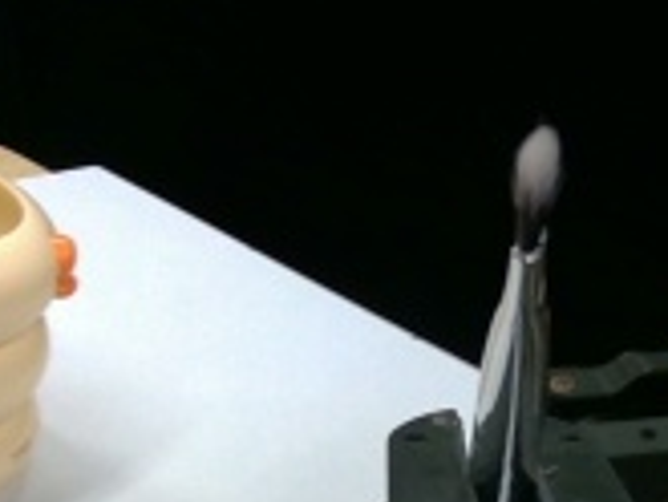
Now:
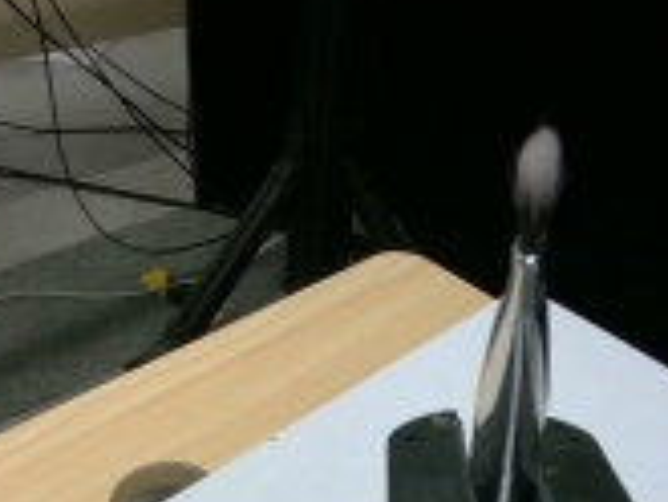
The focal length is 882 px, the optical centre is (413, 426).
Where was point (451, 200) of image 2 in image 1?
hidden
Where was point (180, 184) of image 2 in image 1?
out of view
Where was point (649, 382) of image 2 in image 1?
[199, 237]
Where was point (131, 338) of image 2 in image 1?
out of view
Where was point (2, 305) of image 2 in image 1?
out of view
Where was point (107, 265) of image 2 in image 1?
out of view
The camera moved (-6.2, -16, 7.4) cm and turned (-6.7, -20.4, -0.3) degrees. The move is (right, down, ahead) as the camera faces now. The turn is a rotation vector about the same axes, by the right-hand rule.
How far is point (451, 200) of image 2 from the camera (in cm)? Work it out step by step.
In image 1: hidden, so can't triangulate
Depth ≈ 124.5 cm
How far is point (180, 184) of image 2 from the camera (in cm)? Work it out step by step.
In image 1: out of view, so can't triangulate
Depth ≈ 190.7 cm
